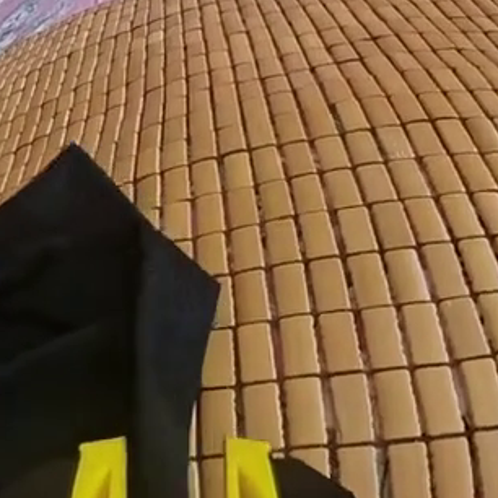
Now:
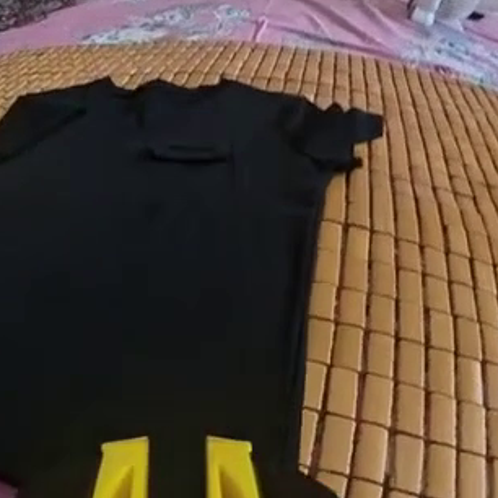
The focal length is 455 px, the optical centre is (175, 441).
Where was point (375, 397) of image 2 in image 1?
[295, 343]
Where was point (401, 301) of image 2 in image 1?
[301, 216]
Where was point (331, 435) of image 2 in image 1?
[255, 407]
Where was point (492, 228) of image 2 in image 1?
[390, 84]
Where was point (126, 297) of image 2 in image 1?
[23, 338]
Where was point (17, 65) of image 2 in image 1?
out of view
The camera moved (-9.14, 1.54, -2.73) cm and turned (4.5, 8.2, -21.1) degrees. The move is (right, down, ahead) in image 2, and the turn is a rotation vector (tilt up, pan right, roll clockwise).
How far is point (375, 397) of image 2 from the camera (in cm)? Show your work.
Same point in image 1: (295, 343)
Lens distortion: too large to triangulate
Depth ~ 29.3 cm
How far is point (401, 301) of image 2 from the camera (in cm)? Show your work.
Same point in image 1: (301, 216)
Lens distortion: too large to triangulate
Depth ~ 32.8 cm
